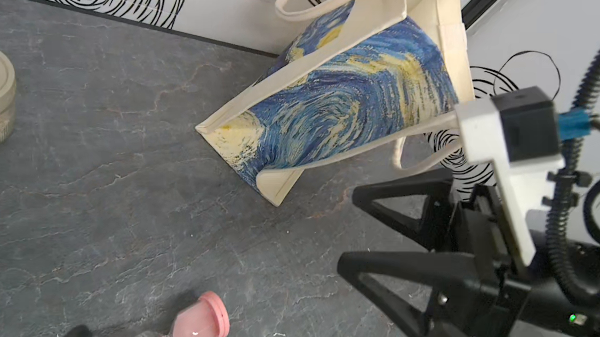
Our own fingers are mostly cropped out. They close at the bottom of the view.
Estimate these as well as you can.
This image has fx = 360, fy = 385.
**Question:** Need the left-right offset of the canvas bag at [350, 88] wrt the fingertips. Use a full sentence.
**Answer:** Centering the tool tip on the canvas bag at [350, 88] calls for a sideways translation of 0.105 metres to the right.

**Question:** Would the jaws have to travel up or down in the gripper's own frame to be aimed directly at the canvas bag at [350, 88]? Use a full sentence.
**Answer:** To aim directly at the canvas bag at [350, 88], the end effector must shift, in its own frame, down.

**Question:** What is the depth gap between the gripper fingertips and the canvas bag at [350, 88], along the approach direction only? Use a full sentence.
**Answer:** To be level with the canvas bag at [350, 88], the gripper must still advance 0.332 metres.

